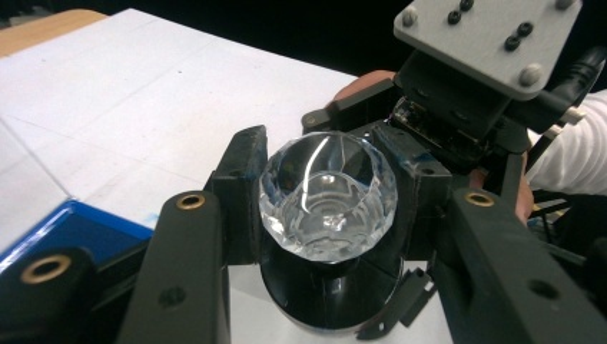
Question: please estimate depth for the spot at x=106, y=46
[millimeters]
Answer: 396 mm.

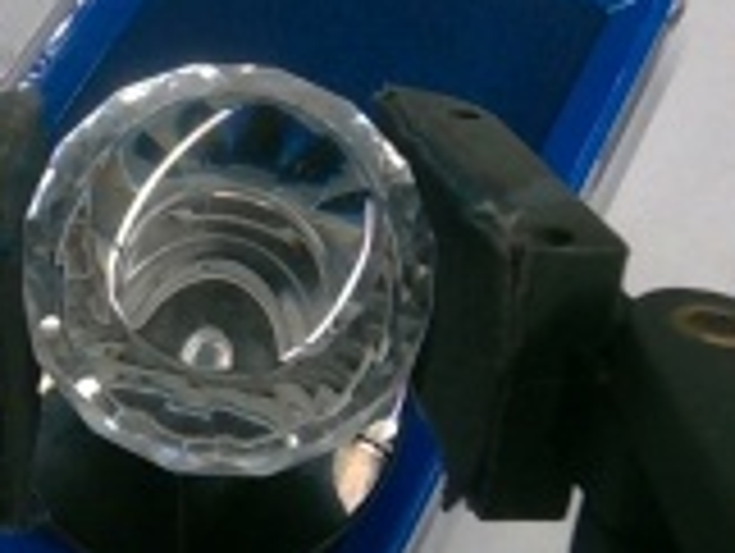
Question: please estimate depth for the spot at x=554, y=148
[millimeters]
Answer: 161 mm.

